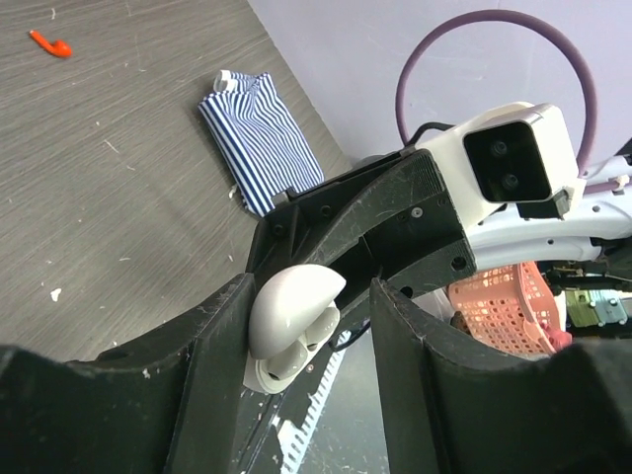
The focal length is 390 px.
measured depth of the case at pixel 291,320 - 13cm.
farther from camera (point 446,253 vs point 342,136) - Point 342,136.
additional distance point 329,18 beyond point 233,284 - 50cm.
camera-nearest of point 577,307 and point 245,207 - Point 245,207.
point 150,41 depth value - 45cm.
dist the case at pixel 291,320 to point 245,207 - 38cm.
